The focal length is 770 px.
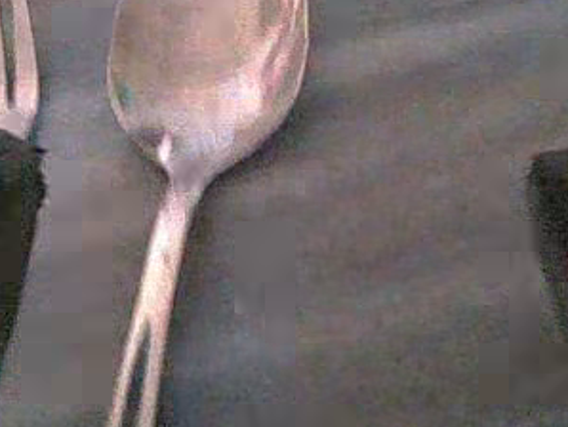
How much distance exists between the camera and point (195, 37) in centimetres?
15.3

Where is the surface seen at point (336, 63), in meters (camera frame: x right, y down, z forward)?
(0.010, -0.030, 0.150)

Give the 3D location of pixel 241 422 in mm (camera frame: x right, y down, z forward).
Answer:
(-6, 29, 114)

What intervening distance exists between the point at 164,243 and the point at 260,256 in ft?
0.053

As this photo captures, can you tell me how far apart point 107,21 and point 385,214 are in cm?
8.1

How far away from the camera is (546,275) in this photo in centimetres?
10.3

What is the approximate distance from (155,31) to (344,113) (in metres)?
0.045

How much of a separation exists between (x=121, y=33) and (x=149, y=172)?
36mm

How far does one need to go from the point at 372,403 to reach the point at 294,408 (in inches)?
0.43

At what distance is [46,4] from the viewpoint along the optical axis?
0.174m

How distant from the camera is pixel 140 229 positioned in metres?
0.134

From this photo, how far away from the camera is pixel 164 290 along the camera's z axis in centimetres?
12.5

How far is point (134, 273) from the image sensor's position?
0.130m

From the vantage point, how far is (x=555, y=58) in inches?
5.66

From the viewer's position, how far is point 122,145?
146mm

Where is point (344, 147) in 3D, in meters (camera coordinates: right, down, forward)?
(0.011, -0.012, 0.138)

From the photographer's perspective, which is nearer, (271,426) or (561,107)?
(271,426)

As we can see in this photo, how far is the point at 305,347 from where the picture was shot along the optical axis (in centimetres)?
11.8

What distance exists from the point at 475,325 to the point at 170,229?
0.168 feet
